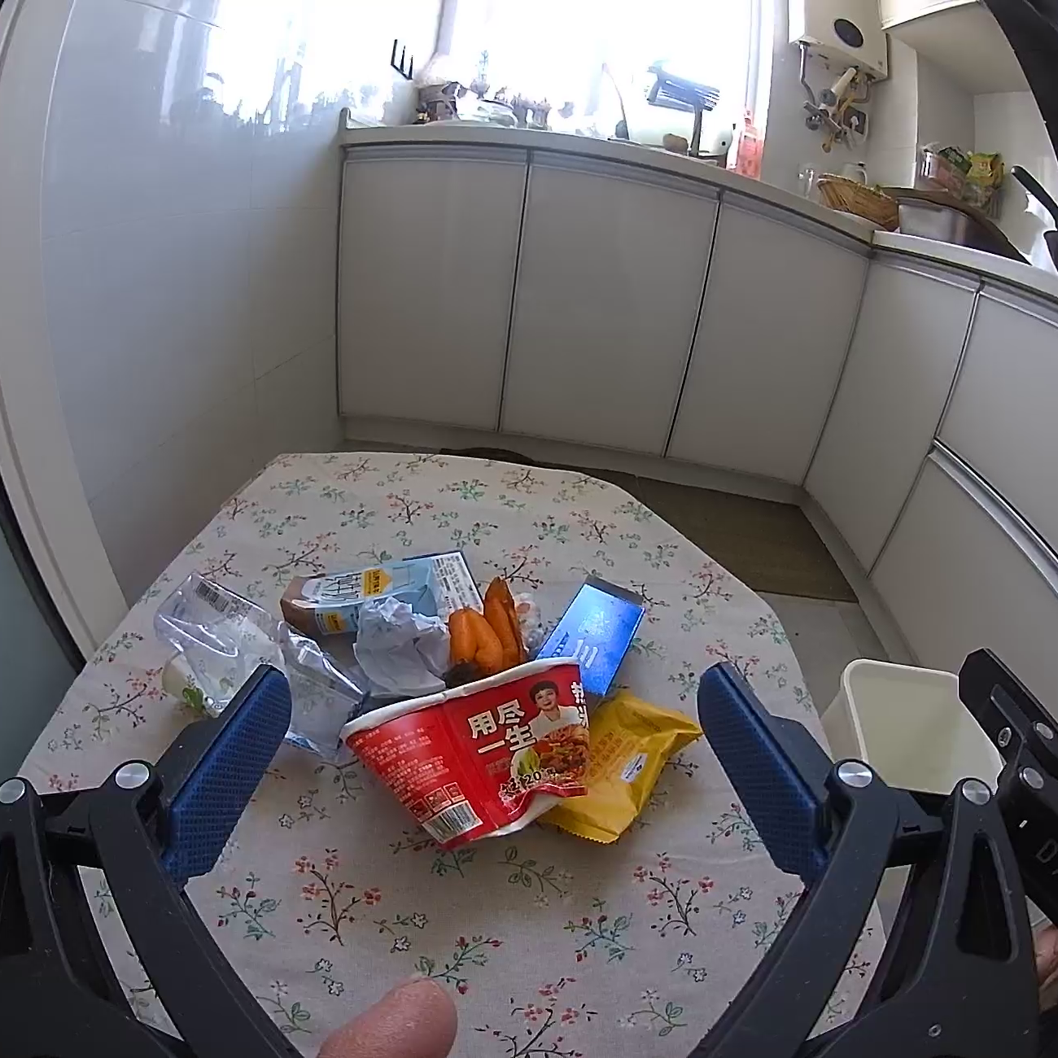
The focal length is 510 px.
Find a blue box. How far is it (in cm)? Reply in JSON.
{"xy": [592, 636], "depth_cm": 35.3}
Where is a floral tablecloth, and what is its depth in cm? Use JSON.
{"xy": [417, 896], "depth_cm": 22.3}
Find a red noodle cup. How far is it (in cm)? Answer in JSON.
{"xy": [478, 754], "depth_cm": 26.4}
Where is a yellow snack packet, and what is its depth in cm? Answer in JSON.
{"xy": [624, 758], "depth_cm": 29.9}
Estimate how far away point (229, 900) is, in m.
0.20
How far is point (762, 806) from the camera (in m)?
0.07
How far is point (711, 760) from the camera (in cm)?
31.0
